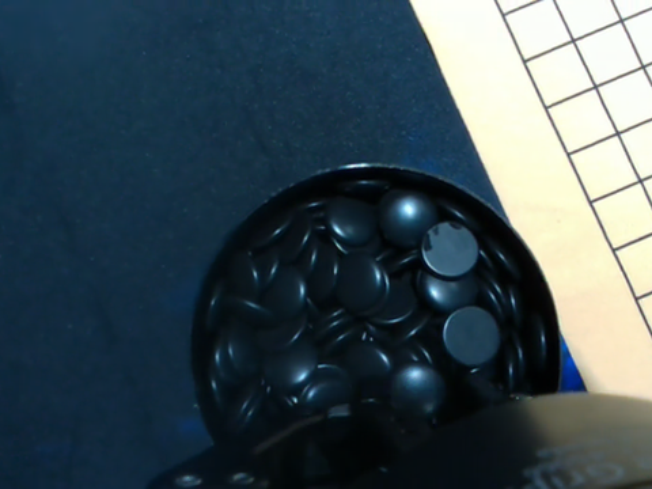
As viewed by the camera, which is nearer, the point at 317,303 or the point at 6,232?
the point at 317,303

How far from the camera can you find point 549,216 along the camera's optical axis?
267 millimetres

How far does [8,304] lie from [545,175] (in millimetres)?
238

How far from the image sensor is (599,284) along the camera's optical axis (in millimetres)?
264

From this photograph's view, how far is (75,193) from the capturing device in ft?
0.88

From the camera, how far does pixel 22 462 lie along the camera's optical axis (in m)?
0.26

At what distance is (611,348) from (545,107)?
0.11 metres

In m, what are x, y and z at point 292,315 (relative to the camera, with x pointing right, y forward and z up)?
(-0.012, 0.222, -0.026)

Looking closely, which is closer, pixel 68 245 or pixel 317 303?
pixel 317 303

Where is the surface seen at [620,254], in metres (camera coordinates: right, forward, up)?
(0.126, 0.265, -0.004)

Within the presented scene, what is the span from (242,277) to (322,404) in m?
0.05

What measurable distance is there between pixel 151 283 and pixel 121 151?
59 mm

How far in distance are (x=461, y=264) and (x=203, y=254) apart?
0.366 ft

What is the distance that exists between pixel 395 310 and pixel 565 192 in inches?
4.02

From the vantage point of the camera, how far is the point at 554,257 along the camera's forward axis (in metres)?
0.27

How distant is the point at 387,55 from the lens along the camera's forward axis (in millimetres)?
273

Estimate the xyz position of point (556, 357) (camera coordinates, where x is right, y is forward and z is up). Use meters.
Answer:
(0.079, 0.212, -0.039)

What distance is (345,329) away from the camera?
0.734ft

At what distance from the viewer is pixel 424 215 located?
0.22m

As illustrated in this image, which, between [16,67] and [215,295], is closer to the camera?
[215,295]

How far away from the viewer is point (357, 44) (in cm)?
27.3
